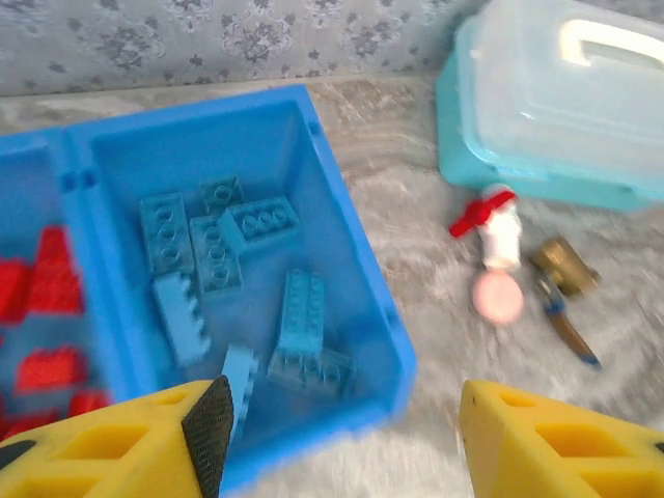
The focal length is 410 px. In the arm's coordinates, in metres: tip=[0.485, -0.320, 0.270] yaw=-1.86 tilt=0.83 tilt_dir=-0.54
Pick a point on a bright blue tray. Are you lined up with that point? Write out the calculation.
Bright blue tray: at (348, 259)
Going straight down, the gripper lands at: (263, 398)
Gap right in the picture: about 0.044 m
Gap up in the picture: about 0.088 m
Picture right, in the arm's axes = (cos(yaw), sin(yaw)) = (cos(-1.86), sin(-1.86)) = (-0.285, -0.958)
Picture up, in the arm's axes = (-sin(yaw), cos(yaw)) = (0.958, -0.285)
Move = gap right * picture right + gap up * picture up = 0.044 * (-0.285, -0.958) + 0.088 * (0.958, -0.285) = (0.072, -0.067) m
New position = tip + move = (0.485, -0.320) + (0.072, -0.067) = (0.557, -0.387) m
Length of the move = sqrt(0.072^2 + (-0.067)^2) = 0.098 m
Lined up (within 0.02 m)? 0.098 >= 0.02, so no
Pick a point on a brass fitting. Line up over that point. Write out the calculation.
Brass fitting: at (560, 268)
Going straight down, the gripper lands at: (263, 398)
Gap right in the picture: about 0.276 m
Gap up in the picture: about 0.118 m
Picture right, in the arm's axes = (cos(yaw), sin(yaw)) = (cos(-1.86), sin(-1.86)) = (-0.285, -0.958)
Picture up, in the arm's axes = (-sin(yaw), cos(yaw)) = (0.958, -0.285)
Move = gap right * picture right + gap up * picture up = 0.276 * (-0.285, -0.958) + 0.118 * (0.958, -0.285) = (0.034, -0.298) m
New position = tip + move = (0.485, -0.320) + (0.034, -0.298) = (0.519, -0.618) m
Length of the move = sqrt(0.034^2 + (-0.298)^2) = 0.300 m
Lined up before moving (within 0.02 m)? 0.300 >= 0.02, so no
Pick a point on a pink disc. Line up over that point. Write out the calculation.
Pink disc: at (498, 298)
Going straight down, the gripper lands at: (263, 398)
Gap right in the picture: about 0.210 m
Gap up in the picture: about 0.087 m
Picture right, in the arm's axes = (cos(yaw), sin(yaw)) = (cos(-1.86), sin(-1.86)) = (-0.285, -0.958)
Picture up, in the arm's axes = (-sin(yaw), cos(yaw)) = (0.958, -0.285)
Move = gap right * picture right + gap up * picture up = 0.210 * (-0.285, -0.958) + 0.087 * (0.958, -0.285) = (0.023, -0.226) m
New position = tip + move = (0.485, -0.320) + (0.023, -0.226) = (0.508, -0.546) m
Length of the move = sqrt(0.023^2 + (-0.226)^2) = 0.227 m
Lined up before moving (within 0.02 m)? 0.227 >= 0.02, so no
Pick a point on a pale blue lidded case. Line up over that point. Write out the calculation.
Pale blue lidded case: at (540, 114)
Going straight down, the gripper lands at: (263, 398)
Gap right in the picture: about 0.195 m
Gap up in the picture: about 0.211 m
Picture right, in the arm's axes = (cos(yaw), sin(yaw)) = (cos(-1.86), sin(-1.86)) = (-0.285, -0.958)
Picture up, in the arm's axes = (-sin(yaw), cos(yaw)) = (0.958, -0.285)
Move = gap right * picture right + gap up * picture up = 0.195 * (-0.285, -0.958) + 0.211 * (0.958, -0.285) = (0.147, -0.247) m
New position = tip + move = (0.485, -0.320) + (0.147, -0.247) = (0.632, -0.567) m
Length of the move = sqrt(0.147^2 + (-0.247)^2) = 0.287 m
Lined up before moving (within 0.02 m)? 0.287 >= 0.02, so no
